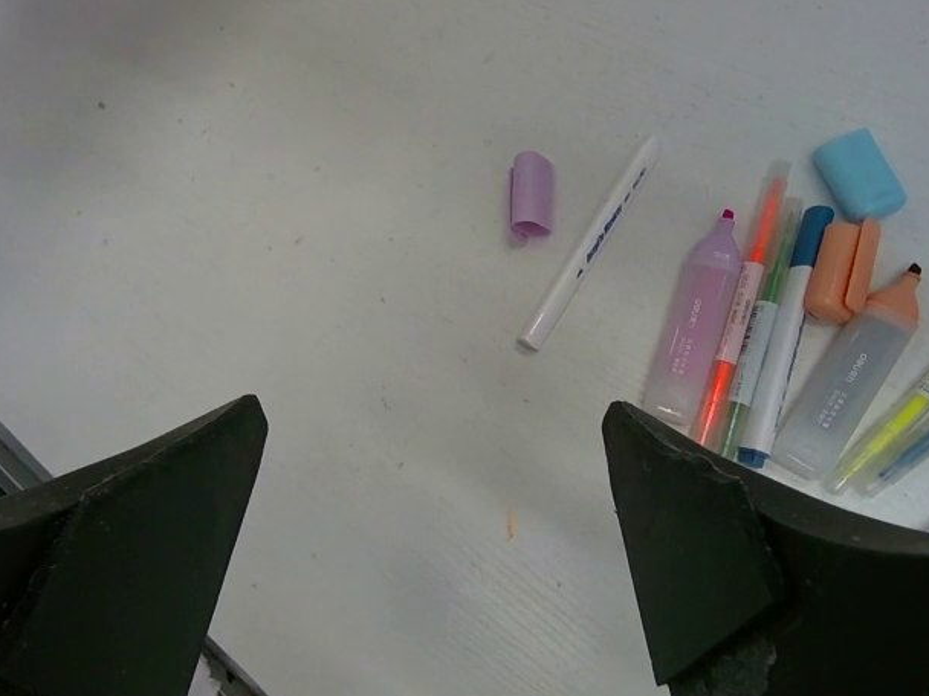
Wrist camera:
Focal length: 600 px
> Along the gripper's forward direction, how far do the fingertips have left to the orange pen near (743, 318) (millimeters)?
101 millimeters in the pointing direction.
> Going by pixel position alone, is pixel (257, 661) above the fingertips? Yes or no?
No.
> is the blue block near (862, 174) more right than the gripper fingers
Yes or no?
Yes.
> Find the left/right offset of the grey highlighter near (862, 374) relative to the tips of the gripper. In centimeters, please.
17.7 centimeters right, roughly.
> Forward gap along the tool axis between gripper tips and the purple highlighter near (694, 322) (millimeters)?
Something like 100 millimeters.
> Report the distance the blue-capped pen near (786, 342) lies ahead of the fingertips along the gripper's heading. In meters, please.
Roughly 0.087 meters.
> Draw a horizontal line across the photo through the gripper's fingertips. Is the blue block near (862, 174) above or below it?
The blue block near (862, 174) appears above the gripper's fingertips in the photo.
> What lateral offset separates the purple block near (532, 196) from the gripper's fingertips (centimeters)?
It's 4.2 centimeters right.
